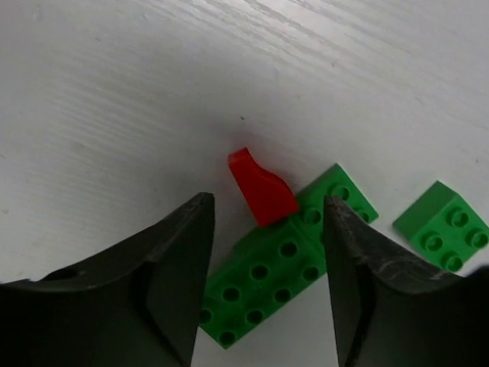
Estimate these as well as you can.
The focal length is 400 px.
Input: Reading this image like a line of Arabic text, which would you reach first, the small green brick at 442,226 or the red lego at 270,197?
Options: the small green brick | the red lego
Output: the small green brick
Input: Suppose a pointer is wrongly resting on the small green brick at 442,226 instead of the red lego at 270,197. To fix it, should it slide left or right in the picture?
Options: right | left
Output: left
